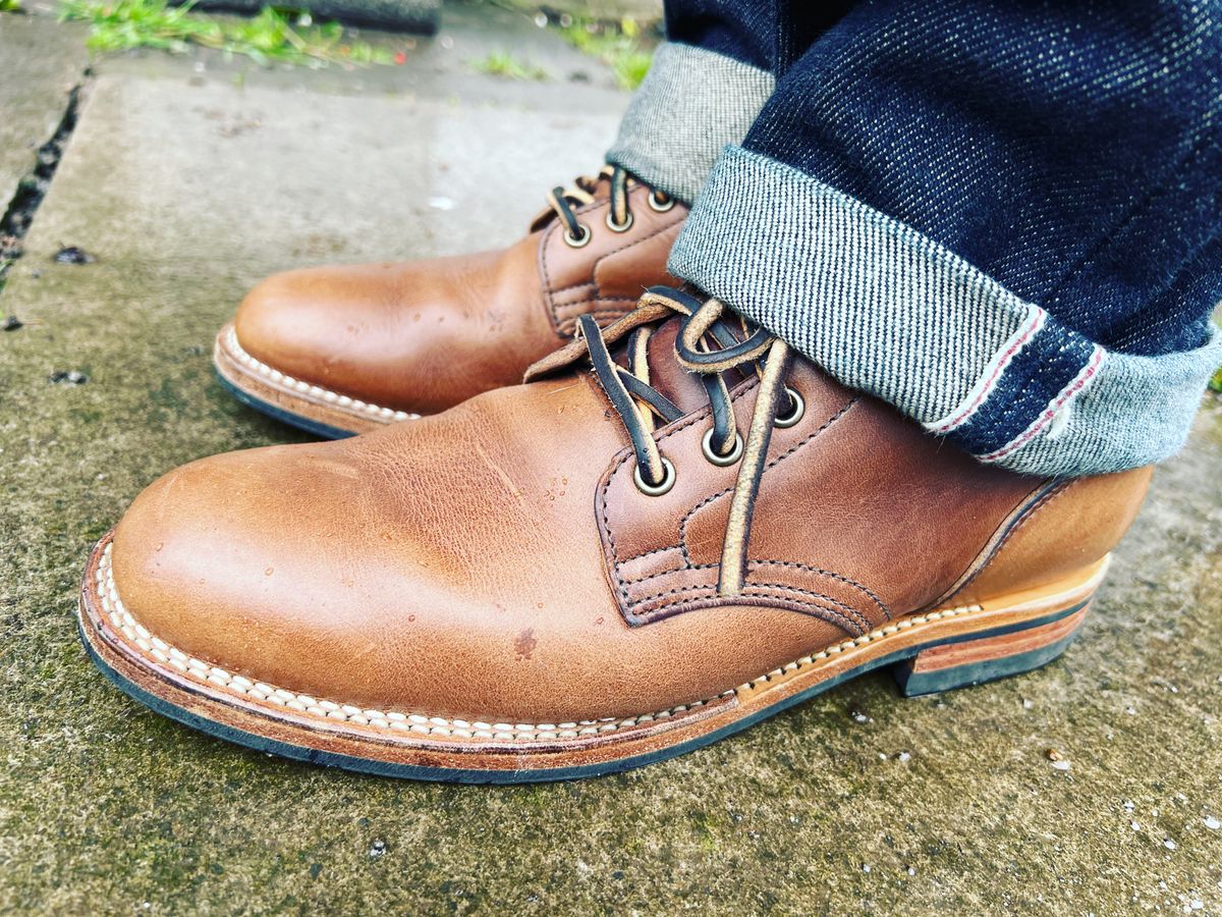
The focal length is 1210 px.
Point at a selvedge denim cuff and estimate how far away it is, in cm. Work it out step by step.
Location: (688, 116)
Endpoints: (633, 173), (739, 61)
Size in pixels = sqrt((739 - 633)^2 + (173 - 61)^2) = 154 px
Actual size: about 5.7 cm
Depth = focal length * actual size / size in pixels = 1210 * 5.7 / 154 = 44.8 cm
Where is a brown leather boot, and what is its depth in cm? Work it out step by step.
Location: (587, 562)
Endpoints: (80, 613), (1136, 503)
Size in pixels = sqrt((1136 - 80)^2 + (613 - 503)^2) = 1062 px
Actual size: about 28.1 cm
Depth = focal length * actual size / size in pixels = 1210 * 28.1 / 1062 = 32.0 cm
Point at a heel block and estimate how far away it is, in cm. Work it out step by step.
Location: (986, 656)
Endpoints: (896, 681), (1076, 630)
Size in pixels = sqrt((1076 - 896)^2 + (681 - 630)^2) = 187 px
Actual size: about 5.8 cm
Depth = focal length * actual size / size in pixels = 1210 * 5.8 / 187 = 37.5 cm
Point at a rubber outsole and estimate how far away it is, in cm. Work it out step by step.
Location: (600, 752)
Endpoints: (139, 701), (1062, 649)
Size in pixels = sqrt((1062 - 139)^2 + (701 - 649)^2) = 924 px
Actual size: about 24.6 cm
Depth = focal length * actual size / size in pixels = 1210 * 24.6 / 924 = 32.2 cm
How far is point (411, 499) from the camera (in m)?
0.32
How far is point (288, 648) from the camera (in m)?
0.31
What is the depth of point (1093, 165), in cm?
28.4
